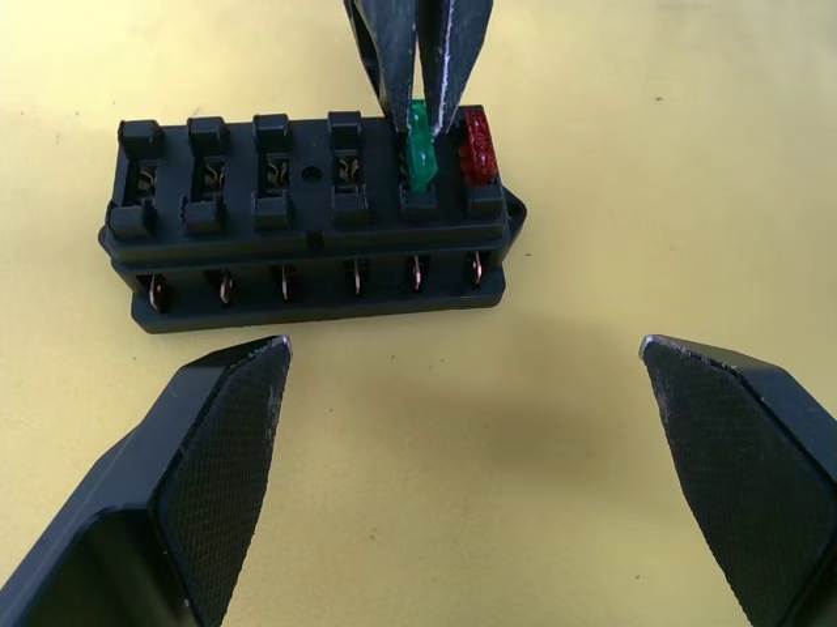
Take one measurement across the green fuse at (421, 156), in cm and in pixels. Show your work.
Real size ≈ 2.0 cm
Edge pixels: (416, 98), (425, 189)
Size in pixels = √((425 − 416)² + (189 − 98)²) = 91 px
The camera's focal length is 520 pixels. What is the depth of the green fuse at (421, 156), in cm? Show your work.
Distance from the camera = focal length × real size ÷ size in pixels = 520 × 2.0 ÷ 91 = 11.4 cm
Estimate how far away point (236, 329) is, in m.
0.136
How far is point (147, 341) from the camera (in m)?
0.132
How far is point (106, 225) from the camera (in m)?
0.116
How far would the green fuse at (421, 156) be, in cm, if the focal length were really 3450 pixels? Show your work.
Distance from the camera = focal length × real size ÷ size in pixels = 3450 × 2.0 ÷ 91 = 75.8 cm
